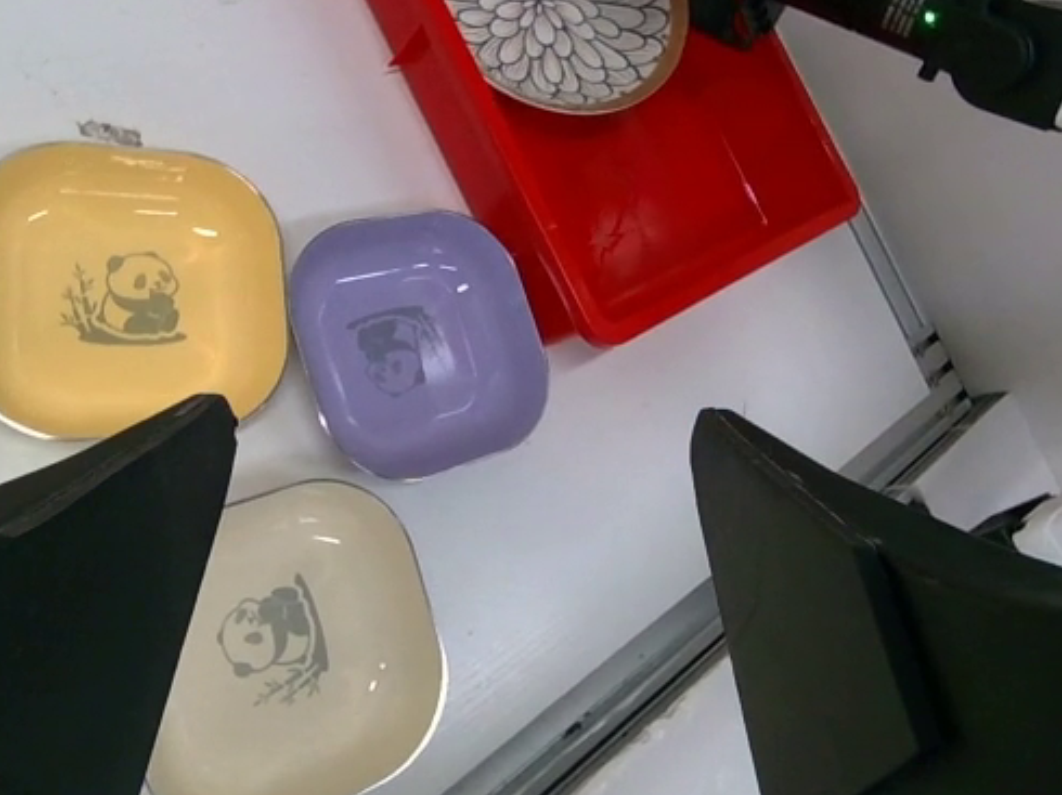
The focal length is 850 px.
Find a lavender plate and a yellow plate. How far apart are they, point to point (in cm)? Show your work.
Lavender plate: at (421, 354), depth ~ 49.7 cm
Yellow plate: at (124, 271), depth ~ 42.6 cm
Difference in the image plane ~ 15.0 cm
Depth difference = 49.7 - 42.6 = 7.1 cm
Straight-line distance = sqrt(difference in the image plane**2 + depth difference**2) = sqrt(15.0**2 + 7.1**2) = 16.6 cm
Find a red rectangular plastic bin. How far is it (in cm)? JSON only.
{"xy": [629, 213], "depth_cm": 60.9}
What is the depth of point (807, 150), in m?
0.63
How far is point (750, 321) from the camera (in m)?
0.65
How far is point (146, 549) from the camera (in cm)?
11.6
